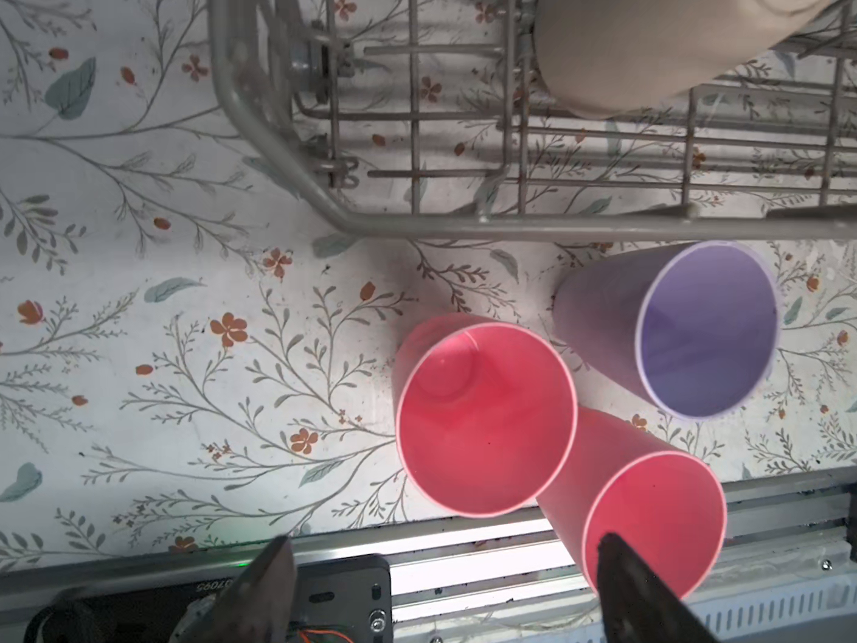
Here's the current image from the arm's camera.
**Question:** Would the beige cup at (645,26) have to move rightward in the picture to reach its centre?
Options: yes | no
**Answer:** no

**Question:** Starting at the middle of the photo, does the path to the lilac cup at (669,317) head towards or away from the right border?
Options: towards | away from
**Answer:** towards

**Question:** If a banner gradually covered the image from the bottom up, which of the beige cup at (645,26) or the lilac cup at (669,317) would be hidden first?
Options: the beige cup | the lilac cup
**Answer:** the lilac cup

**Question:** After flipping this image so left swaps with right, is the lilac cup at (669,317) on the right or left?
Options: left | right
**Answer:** left

